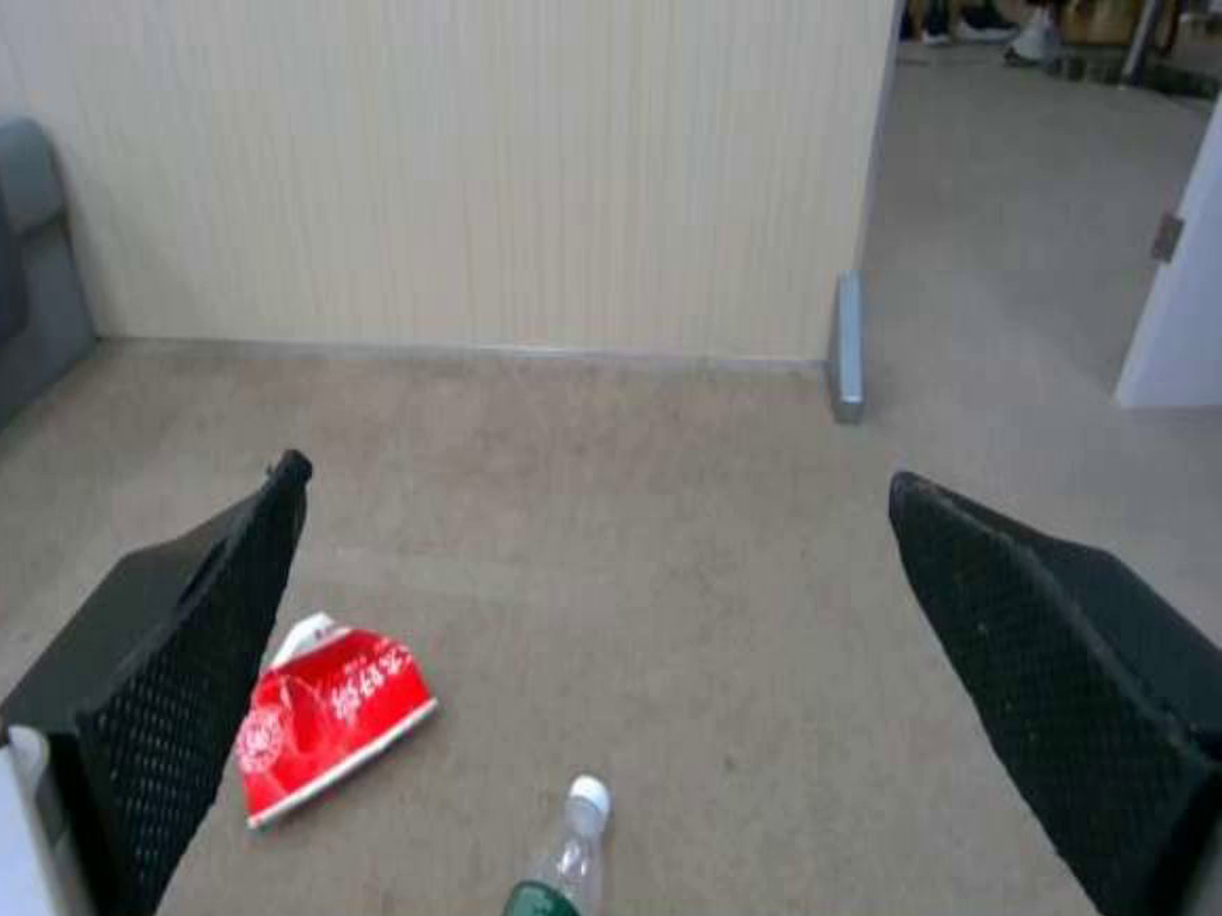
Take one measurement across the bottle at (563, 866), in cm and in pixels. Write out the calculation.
Real span ≈ 4.9 cm
Endpoints: (538, 854), (602, 886)
Span in the image = √((602 - 538)² + (886 - 854)²) = 72 px
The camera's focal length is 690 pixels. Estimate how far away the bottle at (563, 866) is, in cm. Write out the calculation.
Depth = focal length × real span / span in the image = 690 × 4.9 / 72 = 47.0 cm
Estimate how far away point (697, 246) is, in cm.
100.4
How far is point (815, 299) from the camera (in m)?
1.02
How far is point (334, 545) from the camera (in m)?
0.79
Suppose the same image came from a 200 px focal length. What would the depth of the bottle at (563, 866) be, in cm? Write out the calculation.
Depth = focal length × real span / span in the image = 200 × 4.9 / 72 = 13.6 cm
